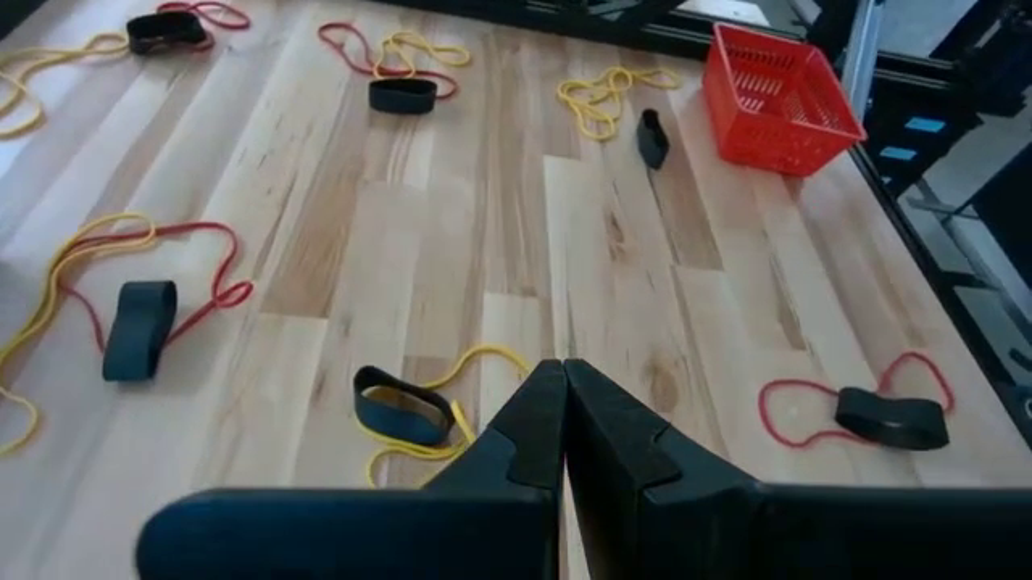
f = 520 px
The red basket near (786, 126) has a depth from the camera of 421 mm.
The red basket near (786, 126) is approximately 133 mm in width.
